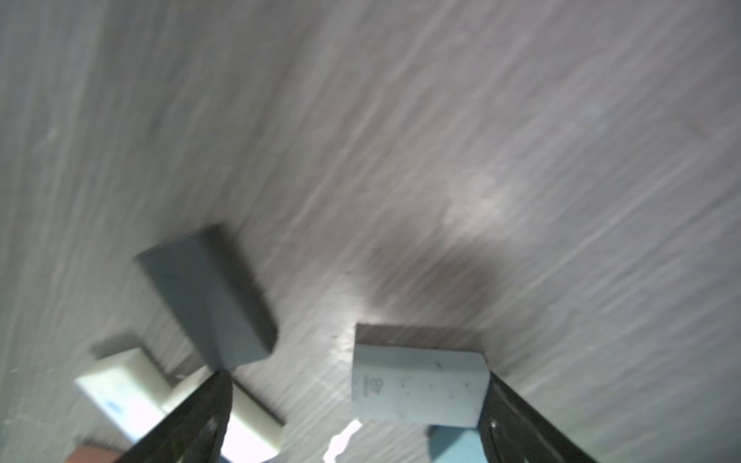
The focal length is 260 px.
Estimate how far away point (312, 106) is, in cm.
6.6
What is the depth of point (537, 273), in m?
0.077
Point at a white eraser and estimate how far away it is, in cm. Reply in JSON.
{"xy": [253, 439], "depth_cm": 10.3}
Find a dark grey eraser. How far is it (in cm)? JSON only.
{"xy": [204, 285], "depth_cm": 8.1}
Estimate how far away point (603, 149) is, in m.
0.063
